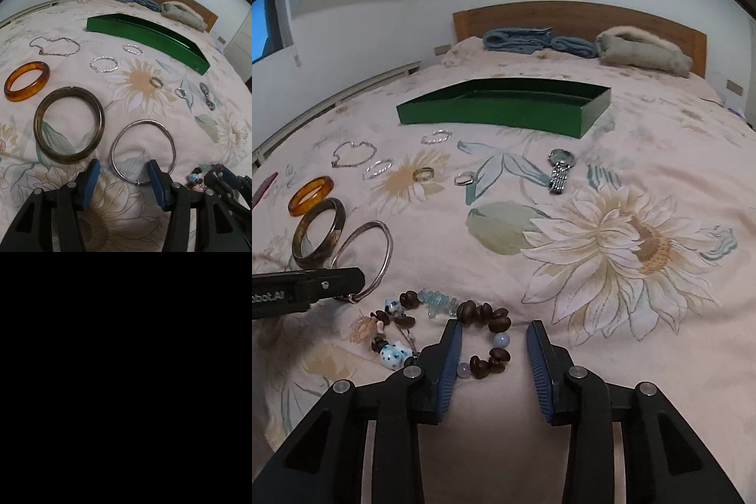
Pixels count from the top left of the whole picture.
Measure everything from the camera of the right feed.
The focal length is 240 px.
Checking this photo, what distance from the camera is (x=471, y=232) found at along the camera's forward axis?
148 mm

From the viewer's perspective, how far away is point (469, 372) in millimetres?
94

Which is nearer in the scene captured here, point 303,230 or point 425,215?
point 425,215

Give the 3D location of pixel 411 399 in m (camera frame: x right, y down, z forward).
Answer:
(-0.028, 0.046, 0.060)

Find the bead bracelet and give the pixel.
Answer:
(467, 312)

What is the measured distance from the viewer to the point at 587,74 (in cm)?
58.8

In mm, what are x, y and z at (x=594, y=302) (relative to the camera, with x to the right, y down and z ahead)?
(44, 24, 108)

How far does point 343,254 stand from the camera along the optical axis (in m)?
0.15

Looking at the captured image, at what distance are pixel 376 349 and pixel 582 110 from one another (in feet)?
0.85

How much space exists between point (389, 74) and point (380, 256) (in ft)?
6.81

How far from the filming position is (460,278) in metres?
0.13

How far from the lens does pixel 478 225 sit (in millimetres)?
152

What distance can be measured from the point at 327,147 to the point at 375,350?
50.4 centimetres

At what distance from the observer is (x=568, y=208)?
0.15m

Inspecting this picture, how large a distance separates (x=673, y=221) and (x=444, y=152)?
0.719 ft

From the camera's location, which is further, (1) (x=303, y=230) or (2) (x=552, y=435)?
(1) (x=303, y=230)

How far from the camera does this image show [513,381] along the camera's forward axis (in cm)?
9.0

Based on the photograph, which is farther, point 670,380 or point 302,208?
point 302,208

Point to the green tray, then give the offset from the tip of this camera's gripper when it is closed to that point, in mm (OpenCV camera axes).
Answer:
(504, 106), offset (6, -212, 113)
